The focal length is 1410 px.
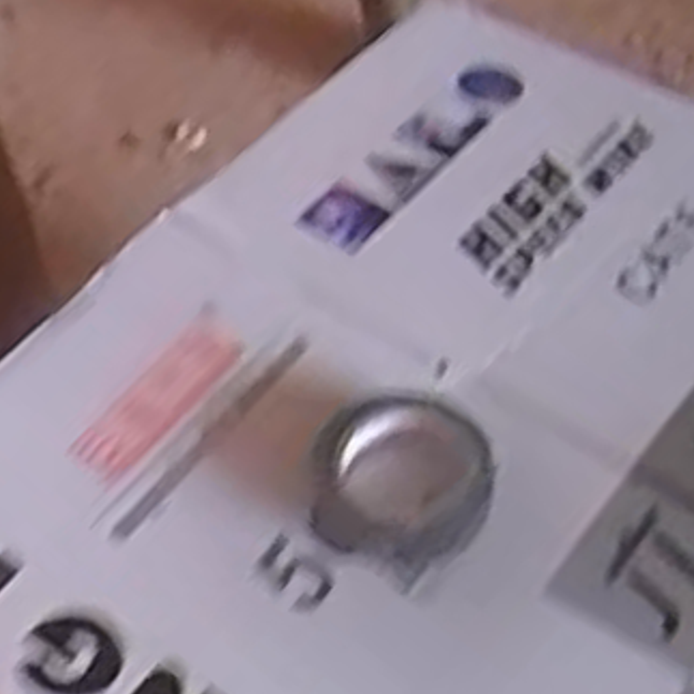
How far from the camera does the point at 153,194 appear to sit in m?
1.14

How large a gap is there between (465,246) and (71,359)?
0.595ft

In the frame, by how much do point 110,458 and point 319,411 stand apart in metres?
0.09

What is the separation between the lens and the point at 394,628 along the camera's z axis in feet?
1.67

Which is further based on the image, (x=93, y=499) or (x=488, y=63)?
(x=488, y=63)

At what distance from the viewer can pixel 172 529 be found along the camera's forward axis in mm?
542

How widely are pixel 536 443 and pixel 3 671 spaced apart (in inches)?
8.75

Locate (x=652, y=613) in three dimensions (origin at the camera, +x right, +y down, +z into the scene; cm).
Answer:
(11.2, 9.8, 50.7)

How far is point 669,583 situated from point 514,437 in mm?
88

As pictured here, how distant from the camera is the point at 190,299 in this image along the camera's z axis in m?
0.62

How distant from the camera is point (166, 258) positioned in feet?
2.06

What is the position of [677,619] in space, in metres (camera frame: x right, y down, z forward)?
(0.121, 0.100, 0.505)

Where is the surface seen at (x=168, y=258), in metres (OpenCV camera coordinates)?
(-0.078, -0.038, 0.627)

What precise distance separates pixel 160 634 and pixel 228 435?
96mm

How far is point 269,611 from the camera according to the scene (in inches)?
20.25

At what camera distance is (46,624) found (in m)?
0.51

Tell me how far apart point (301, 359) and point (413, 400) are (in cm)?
5.9

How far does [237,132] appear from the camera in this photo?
1150 mm

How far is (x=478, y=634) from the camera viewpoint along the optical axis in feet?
1.66

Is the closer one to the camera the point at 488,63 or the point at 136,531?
the point at 136,531
